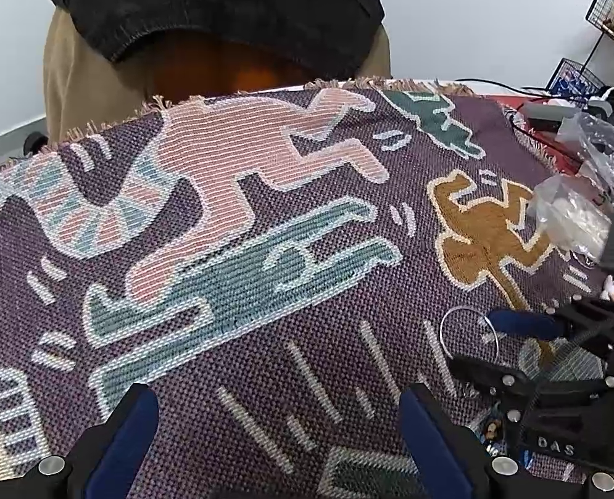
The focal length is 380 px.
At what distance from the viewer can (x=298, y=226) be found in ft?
0.886

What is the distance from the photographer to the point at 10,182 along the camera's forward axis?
0.224 metres

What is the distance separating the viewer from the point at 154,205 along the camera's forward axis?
258 millimetres

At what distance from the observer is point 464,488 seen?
0.221 feet

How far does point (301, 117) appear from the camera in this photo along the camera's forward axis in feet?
1.057

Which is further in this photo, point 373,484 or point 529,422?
point 373,484

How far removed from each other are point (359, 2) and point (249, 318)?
49.9cm

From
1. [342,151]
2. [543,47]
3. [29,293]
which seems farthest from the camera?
[543,47]

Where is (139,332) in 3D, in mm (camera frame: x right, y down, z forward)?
(-98, 47, 203)

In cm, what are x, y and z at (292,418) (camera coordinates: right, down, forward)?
(-0.7, 9.2, 19.2)

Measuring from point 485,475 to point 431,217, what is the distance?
0.252m

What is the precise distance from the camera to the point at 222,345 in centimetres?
20.9

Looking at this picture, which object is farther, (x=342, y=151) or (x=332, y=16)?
(x=332, y=16)

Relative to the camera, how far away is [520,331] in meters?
0.232

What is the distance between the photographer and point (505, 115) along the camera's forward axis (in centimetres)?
44.5

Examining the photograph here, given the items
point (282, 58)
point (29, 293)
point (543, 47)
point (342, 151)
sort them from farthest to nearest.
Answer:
1. point (543, 47)
2. point (282, 58)
3. point (342, 151)
4. point (29, 293)

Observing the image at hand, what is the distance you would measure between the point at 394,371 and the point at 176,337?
132mm

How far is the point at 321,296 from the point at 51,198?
0.212 meters

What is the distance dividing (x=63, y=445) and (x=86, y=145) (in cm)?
21.4

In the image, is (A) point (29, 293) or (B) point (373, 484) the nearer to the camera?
(B) point (373, 484)

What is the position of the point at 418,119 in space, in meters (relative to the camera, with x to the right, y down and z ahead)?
(0.119, -0.139, 0.376)

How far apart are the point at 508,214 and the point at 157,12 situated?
42.7 cm

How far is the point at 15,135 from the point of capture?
3.914 feet
